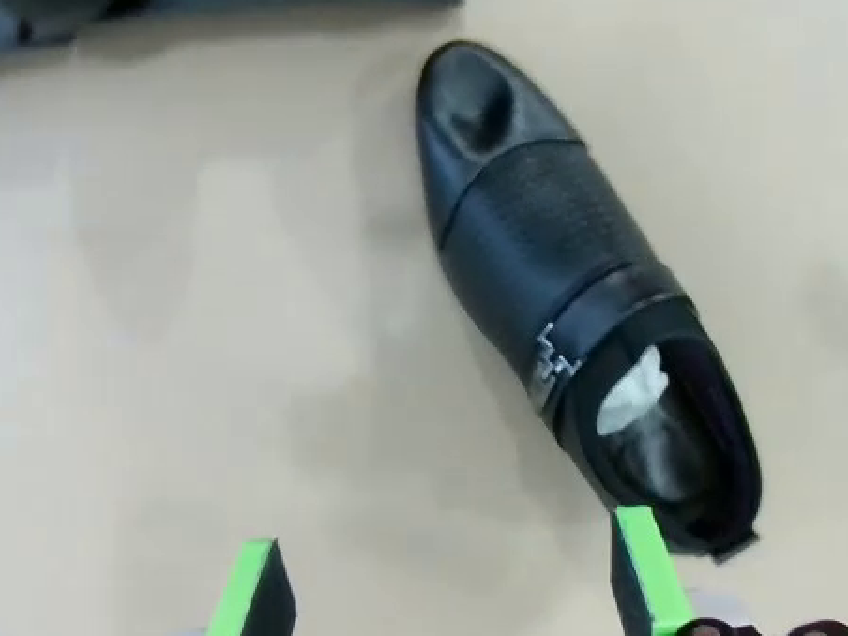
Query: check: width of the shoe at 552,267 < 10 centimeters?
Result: Yes.
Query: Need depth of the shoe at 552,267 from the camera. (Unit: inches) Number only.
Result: 11.5
